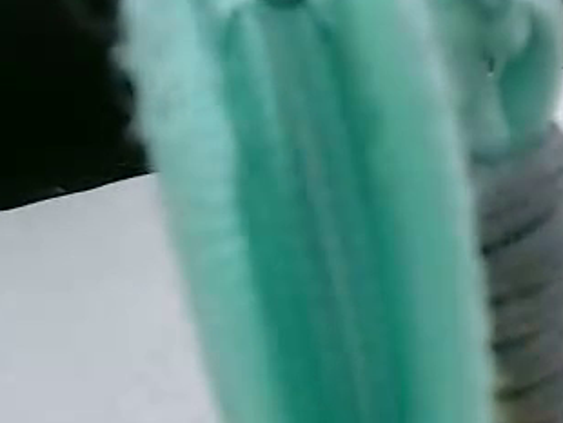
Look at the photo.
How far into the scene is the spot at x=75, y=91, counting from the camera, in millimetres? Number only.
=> 700
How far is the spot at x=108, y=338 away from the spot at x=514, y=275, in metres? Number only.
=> 0.289
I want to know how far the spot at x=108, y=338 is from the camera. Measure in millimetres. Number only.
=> 401
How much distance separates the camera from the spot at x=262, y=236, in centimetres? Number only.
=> 12.2
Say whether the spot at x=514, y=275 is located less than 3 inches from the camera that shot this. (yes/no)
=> No
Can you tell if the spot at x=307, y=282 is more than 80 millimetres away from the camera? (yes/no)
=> Yes
